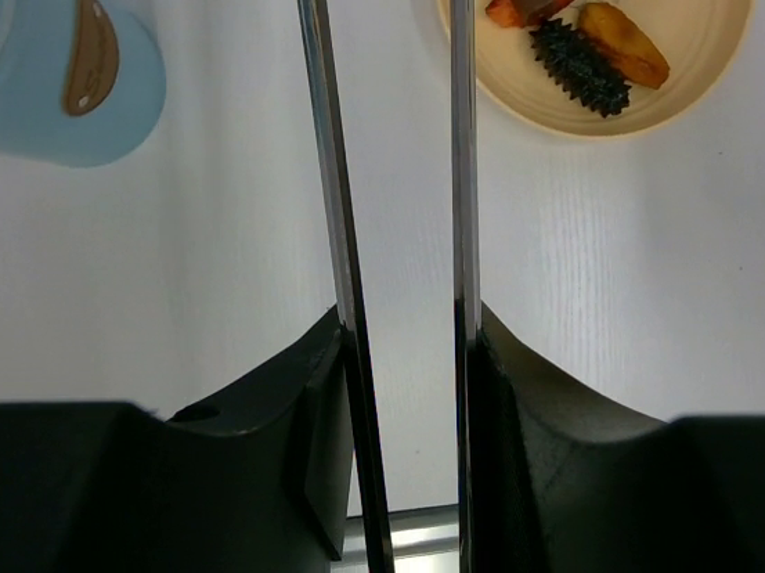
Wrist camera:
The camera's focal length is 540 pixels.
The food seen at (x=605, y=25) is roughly 2.7 cm across.
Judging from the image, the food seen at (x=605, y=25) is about 6.8 cm long.
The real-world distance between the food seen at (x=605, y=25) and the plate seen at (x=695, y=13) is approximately 6.8 cm.
